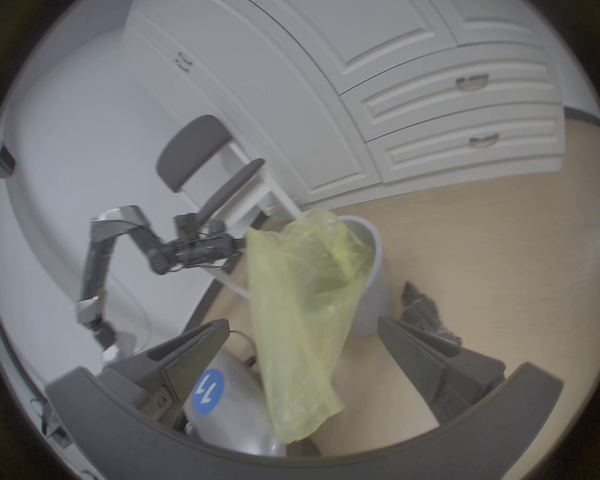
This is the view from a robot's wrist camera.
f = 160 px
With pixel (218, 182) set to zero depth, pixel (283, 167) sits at -24.2cm.
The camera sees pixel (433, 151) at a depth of 39.7cm.
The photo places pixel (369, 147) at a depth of 50.2cm.
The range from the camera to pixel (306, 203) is 88.6cm.
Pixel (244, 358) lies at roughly 53.8cm from the camera.
